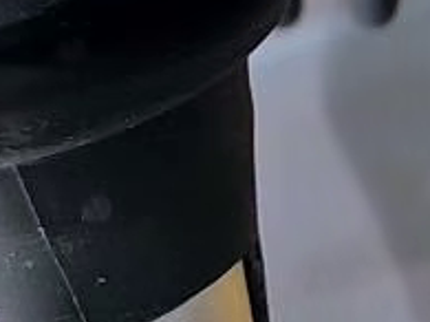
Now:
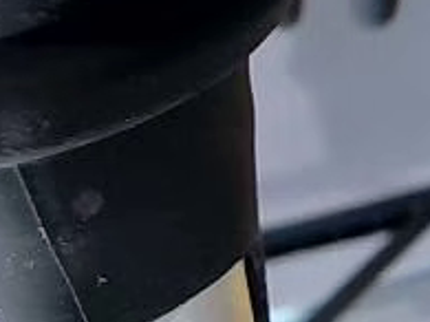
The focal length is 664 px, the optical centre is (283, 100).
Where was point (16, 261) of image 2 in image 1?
on the gripper
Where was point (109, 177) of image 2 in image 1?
on the gripper
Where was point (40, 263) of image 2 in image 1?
on the gripper
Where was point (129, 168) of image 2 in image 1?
on the gripper
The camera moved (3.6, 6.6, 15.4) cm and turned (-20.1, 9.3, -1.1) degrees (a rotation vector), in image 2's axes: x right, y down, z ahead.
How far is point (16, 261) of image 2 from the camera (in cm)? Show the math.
Same point in image 1: it moves with the camera, so can't triangulate
Estimated depth ≈ 7.2 cm
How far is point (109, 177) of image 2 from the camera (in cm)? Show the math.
Same point in image 1: it moves with the camera, so can't triangulate
Estimated depth ≈ 7.1 cm
